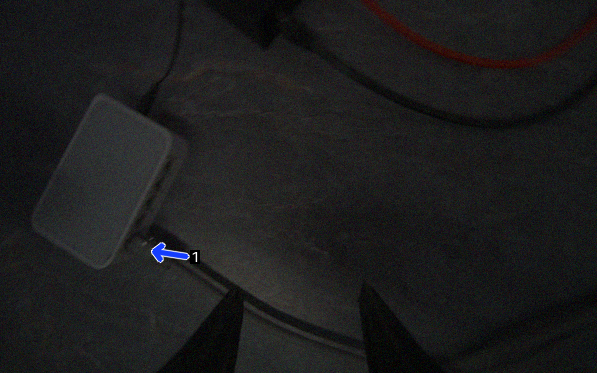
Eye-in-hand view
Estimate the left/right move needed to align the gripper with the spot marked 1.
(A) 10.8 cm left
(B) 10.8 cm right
(A) 10.8 cm left

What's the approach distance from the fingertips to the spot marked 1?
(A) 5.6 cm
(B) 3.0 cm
(A) 5.6 cm

